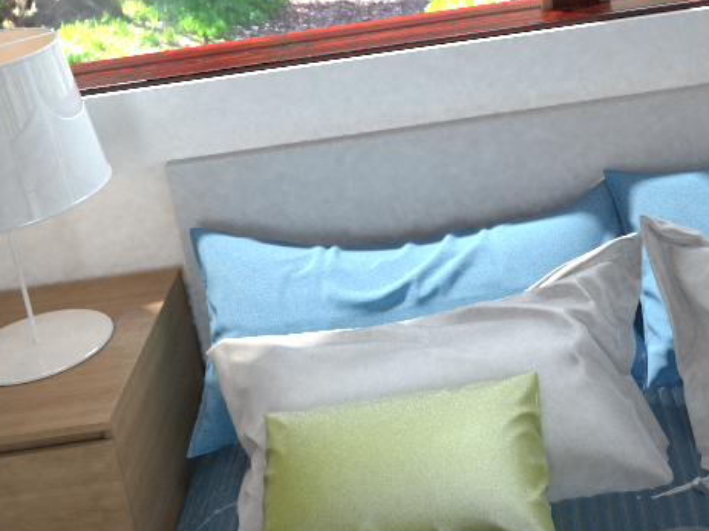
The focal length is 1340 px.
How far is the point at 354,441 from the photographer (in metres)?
2.22

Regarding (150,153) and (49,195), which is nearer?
(49,195)

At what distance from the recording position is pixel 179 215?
286cm

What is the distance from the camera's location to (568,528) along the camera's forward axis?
2.21m

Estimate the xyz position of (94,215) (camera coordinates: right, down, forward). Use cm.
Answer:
(-54, -11, 291)

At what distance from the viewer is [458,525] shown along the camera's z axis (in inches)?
83.6

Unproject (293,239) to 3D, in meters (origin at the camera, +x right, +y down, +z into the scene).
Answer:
(-0.13, -0.06, 2.86)

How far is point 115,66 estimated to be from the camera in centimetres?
292

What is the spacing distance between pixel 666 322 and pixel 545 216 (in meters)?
0.33

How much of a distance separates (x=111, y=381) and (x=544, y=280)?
2.60ft

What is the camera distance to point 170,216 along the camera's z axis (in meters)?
2.90

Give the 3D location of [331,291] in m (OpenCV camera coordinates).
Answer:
(-0.04, 0.05, 2.60)

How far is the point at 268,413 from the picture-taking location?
93.7 inches

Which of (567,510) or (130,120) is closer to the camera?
(567,510)

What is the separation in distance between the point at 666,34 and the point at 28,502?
1473mm

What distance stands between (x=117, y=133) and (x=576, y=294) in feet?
3.41

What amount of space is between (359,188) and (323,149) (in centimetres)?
11

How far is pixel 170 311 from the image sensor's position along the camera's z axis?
9.24 ft

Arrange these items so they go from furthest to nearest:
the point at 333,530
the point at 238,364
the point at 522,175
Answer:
the point at 522,175, the point at 238,364, the point at 333,530

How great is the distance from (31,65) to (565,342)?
3.42 ft

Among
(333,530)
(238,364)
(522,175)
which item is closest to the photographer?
(333,530)

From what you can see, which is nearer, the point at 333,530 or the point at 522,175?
the point at 333,530

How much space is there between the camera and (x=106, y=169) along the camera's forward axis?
255 cm
